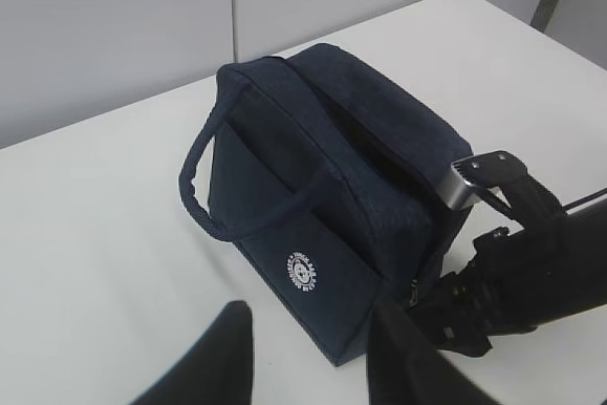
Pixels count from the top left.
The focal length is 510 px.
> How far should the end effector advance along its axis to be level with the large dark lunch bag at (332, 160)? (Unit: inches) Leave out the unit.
8.9
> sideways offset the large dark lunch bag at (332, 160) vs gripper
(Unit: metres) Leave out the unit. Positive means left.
-0.017
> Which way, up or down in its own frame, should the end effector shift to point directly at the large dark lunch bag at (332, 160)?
down
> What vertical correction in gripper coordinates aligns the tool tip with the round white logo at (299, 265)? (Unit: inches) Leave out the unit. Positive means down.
4.9
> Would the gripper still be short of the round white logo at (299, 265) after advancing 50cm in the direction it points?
Nope
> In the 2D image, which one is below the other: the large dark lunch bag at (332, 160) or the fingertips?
The fingertips
